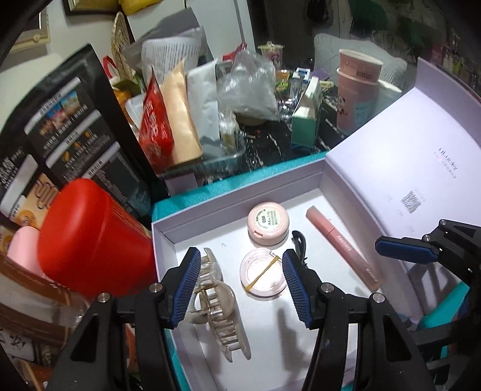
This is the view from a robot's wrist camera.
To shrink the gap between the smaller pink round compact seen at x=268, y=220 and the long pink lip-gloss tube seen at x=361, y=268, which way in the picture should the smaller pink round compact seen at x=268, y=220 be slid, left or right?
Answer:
right
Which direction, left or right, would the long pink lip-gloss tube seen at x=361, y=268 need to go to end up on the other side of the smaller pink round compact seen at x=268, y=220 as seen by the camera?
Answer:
left
